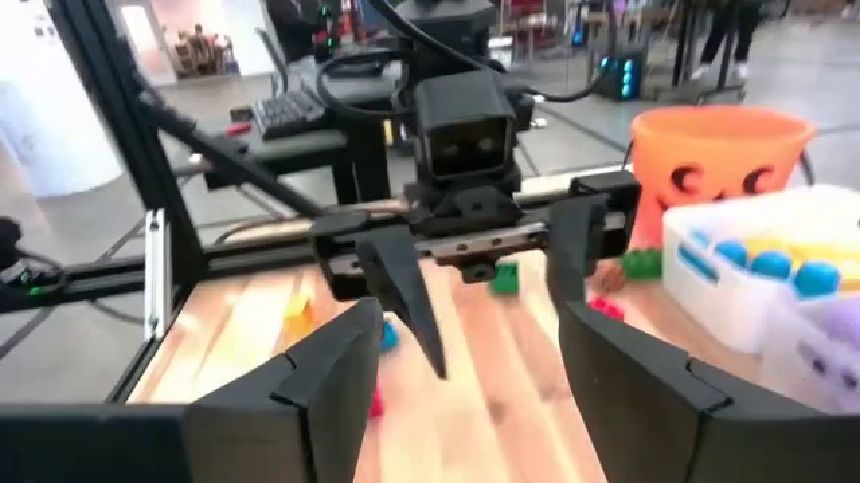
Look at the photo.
Prompt: Is the blue block at (393, 337) to the gripper's left or to its right?
Response: Left

Prompt: Question for the scene: gripper goes 40 cm ahead in its facing direction — is the blue block at (393, 337) still beyond it?
Response: No

Prompt: Along the gripper frame's vertical axis, how far is the blue block at (393, 337) from where the gripper points? Measure in centimetres. A rough figure will do.
Response: Down by 18 cm

